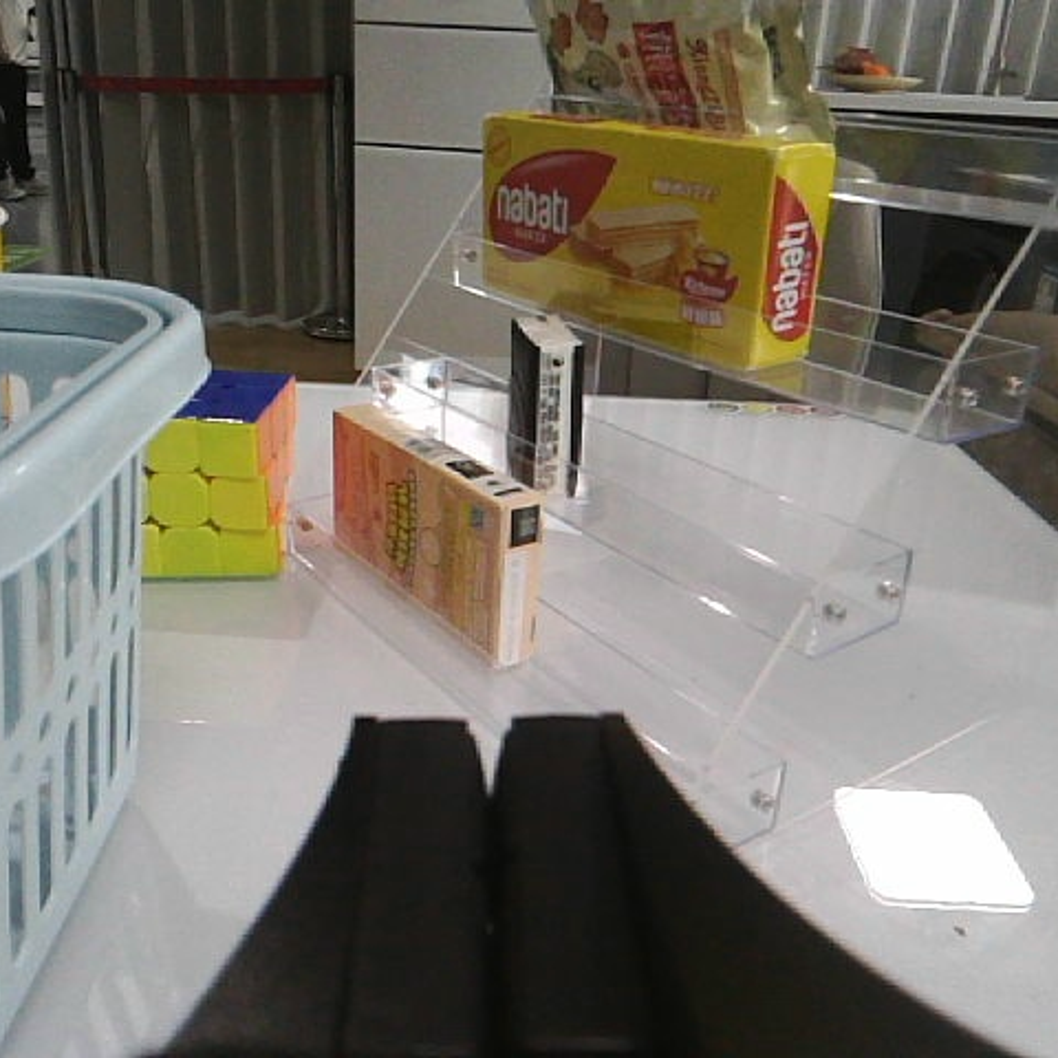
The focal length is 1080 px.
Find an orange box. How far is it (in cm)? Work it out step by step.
Location: (675, 236)
Edges: (639, 336), (661, 126)
Size in pixels = sqrt((661 - 639)**2 + (336 - 126)**2) = 211 px
True size ~ 9.1 cm
Depth = focal length * true size / size in pixels = 1080 * 9.1 / 211 = 46.6 cm
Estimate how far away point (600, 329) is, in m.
0.525
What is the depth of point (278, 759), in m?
0.437
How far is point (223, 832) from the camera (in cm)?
39.6
